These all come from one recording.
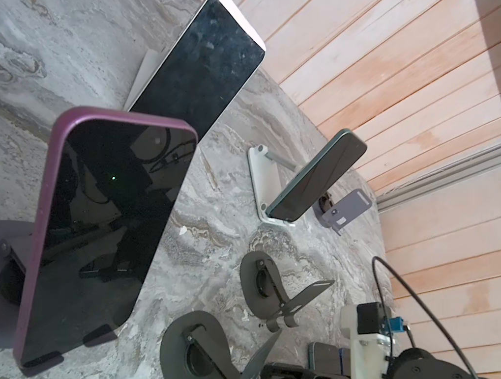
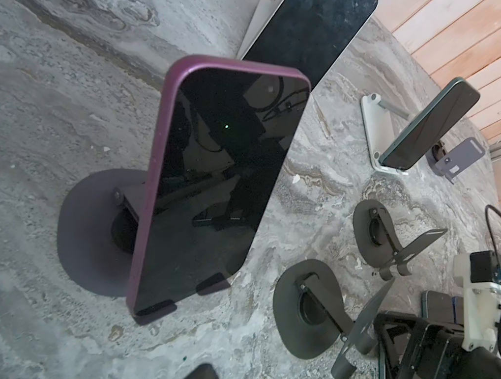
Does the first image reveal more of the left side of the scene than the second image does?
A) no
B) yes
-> A
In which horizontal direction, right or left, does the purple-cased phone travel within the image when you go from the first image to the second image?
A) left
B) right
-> B
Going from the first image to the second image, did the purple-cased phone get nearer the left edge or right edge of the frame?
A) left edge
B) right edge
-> B
